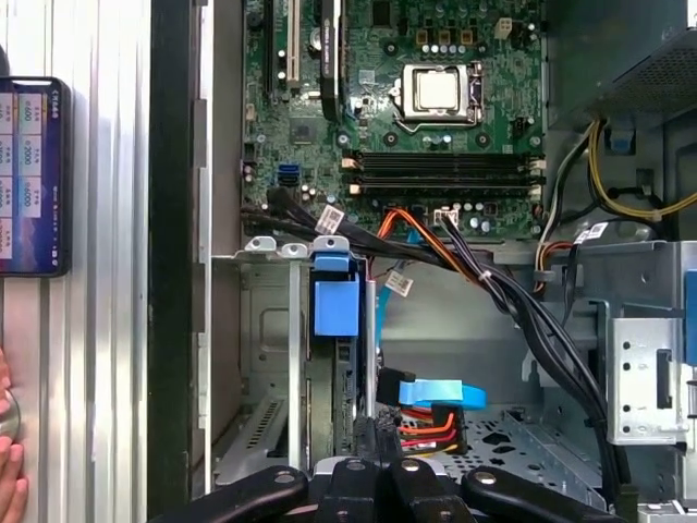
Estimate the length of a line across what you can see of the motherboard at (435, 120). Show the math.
True size ≈ 24.3 cm
Edges: (244, 120), (541, 120)
Apparent size = 541 − 244 = 297 px
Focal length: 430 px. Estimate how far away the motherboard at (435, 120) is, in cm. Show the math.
Distance from the camera = focal length × true size ÷ apparent size = 430 × 24.3 ÷ 297 = 35.2 cm
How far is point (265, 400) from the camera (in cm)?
34.5
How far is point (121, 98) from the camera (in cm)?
36.8
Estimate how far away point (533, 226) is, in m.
0.35
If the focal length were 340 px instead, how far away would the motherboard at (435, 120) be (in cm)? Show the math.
Distance from the camera = focal length × true size ÷ apparent size = 340 × 24.3 ÷ 297 = 27.8 cm
